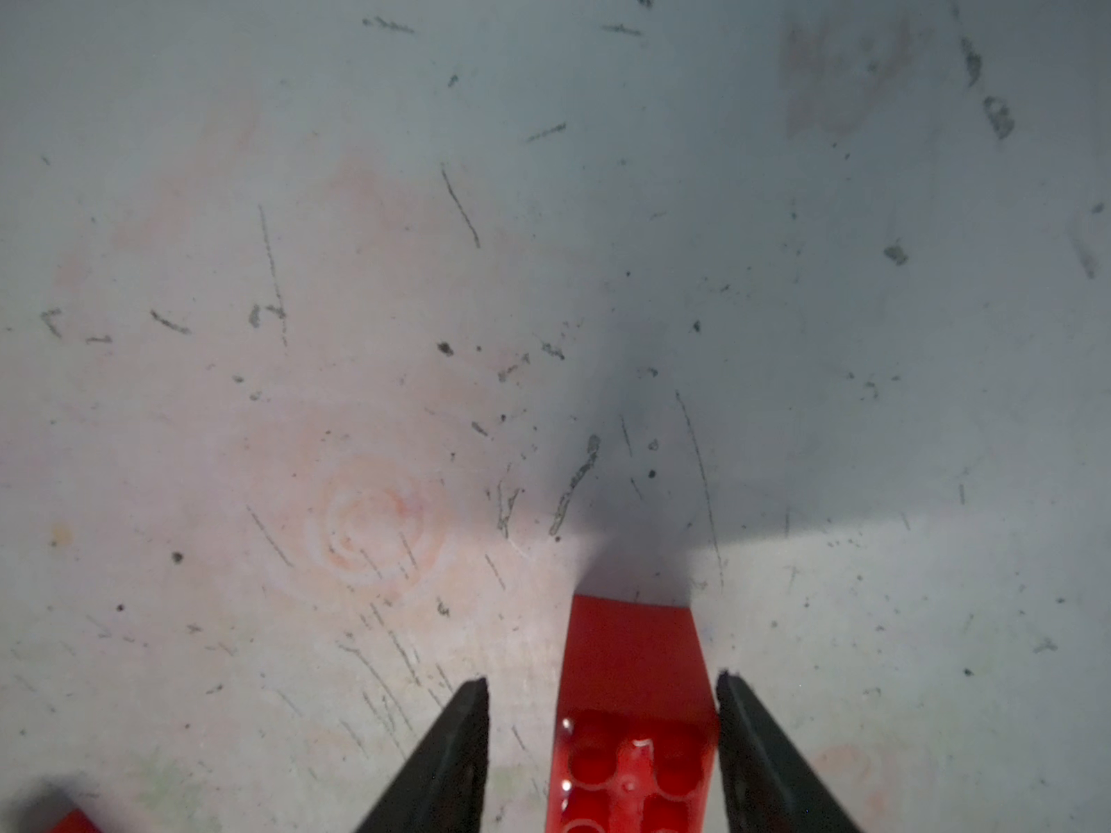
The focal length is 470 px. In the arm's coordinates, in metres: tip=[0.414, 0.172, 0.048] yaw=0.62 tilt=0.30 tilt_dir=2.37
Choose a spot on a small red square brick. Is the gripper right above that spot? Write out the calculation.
Small red square brick: at (632, 722)
Where the gripper would land: (593, 696)
Offset right in the picture ≈ 0.007 m
Offset up in the picture ≈ 0.005 m (measured parallel to the ground, though from here the point appears below the landing spot)
Picture right, in the arm's axes = (cos(yaw), sin(yaw)) = (cos(0.62), sin(0.62)) = (0.814, 0.581)
Picture up, in the arm's axes = (-sin(yaw), cos(yaw)) = (-0.581, 0.814)
Move = offset right × picture right + offset up × picture up = 0.007 × (0.814, 0.581) + 0.005 × (-0.581, 0.814) = (0.003, 0.008) m
Target = tip + move = (0.414, 0.172) + (0.003, 0.008) = (0.417, 0.180) m
Distance to move = √(0.003² + 0.008²) = 0.009 m
Lined up (within 0.02 m)? 0.009 < 0.02, so yes
